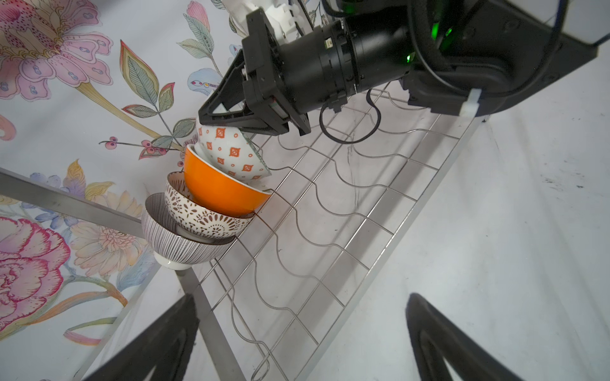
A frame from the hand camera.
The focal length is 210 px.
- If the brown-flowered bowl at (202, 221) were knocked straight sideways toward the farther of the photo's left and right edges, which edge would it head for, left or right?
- Right
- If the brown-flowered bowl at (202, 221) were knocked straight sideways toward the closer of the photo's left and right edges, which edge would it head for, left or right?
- Left
